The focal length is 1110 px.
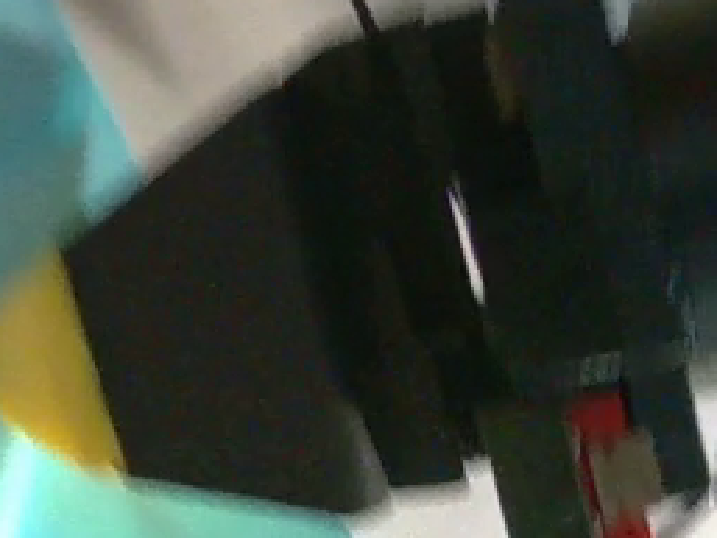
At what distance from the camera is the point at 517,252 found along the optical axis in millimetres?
118

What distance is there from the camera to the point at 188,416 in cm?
14.7

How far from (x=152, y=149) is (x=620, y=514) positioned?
116 mm

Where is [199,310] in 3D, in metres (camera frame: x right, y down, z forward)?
(-0.021, 0.006, 0.145)

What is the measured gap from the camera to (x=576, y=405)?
0.123 m

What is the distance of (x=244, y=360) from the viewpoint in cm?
14.5

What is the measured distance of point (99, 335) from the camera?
14.7 centimetres

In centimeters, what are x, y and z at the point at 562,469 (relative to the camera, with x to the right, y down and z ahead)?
(2.2, 2.2, 12.3)

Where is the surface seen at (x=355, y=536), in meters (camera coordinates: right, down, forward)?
(-0.001, 0.052, 0.216)

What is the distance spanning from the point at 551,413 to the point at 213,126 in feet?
0.181

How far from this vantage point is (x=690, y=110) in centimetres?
13.8

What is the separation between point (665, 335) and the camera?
0.118 metres

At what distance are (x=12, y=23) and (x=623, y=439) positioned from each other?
0.427 ft

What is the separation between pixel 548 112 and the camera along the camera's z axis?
0.116 metres

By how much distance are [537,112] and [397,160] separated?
33mm

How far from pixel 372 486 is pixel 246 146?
48 mm

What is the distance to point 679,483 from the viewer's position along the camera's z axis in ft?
0.405

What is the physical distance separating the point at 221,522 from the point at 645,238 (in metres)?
0.110
